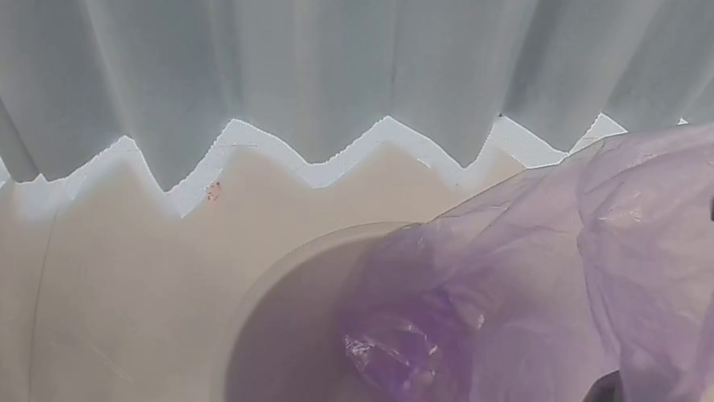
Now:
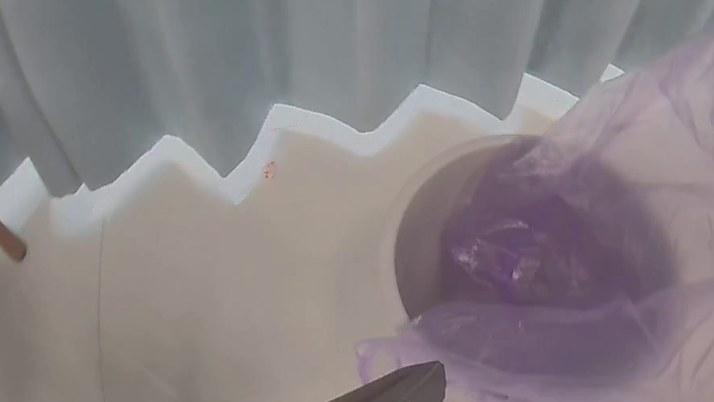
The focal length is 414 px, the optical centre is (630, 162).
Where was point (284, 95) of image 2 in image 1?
[239, 111]
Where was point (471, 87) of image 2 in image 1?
[433, 127]
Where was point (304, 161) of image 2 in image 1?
[249, 185]
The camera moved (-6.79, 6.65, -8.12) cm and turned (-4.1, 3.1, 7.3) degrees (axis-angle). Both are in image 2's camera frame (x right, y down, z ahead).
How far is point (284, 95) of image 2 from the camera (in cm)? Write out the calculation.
Same point in image 1: (239, 111)
Lens distortion: too large to triangulate
Depth by eye ≈ 48.4 cm
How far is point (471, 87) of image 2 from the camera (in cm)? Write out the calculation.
Same point in image 1: (433, 127)
Lens distortion: too large to triangulate
Depth by eye ≈ 62.5 cm
